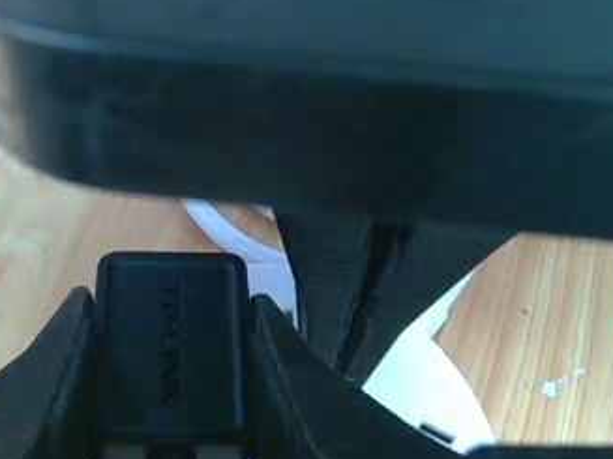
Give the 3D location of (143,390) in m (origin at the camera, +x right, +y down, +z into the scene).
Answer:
(-0.025, 0.025, 0.122)

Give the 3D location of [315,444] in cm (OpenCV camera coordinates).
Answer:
(0.1, 2.1, 8.2)

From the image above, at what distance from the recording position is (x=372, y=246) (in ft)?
0.420

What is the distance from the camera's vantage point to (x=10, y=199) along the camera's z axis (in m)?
0.234

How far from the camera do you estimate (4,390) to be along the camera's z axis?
94 millimetres

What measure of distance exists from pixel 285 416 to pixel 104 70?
0.187ft

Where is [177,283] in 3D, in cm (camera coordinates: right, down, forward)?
(-2.2, 0.9, 13.4)

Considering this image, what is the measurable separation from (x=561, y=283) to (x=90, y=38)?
9.01 inches

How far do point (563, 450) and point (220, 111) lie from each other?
26mm

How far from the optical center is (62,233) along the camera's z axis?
0.230 meters

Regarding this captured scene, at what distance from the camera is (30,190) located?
23.7cm

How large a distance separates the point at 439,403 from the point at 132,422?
0.311 ft

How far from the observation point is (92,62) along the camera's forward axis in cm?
4.4

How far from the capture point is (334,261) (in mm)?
129

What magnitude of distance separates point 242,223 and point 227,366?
0.120 m

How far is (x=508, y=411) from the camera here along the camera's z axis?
224mm

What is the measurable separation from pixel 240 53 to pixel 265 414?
73mm

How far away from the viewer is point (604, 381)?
0.773 feet
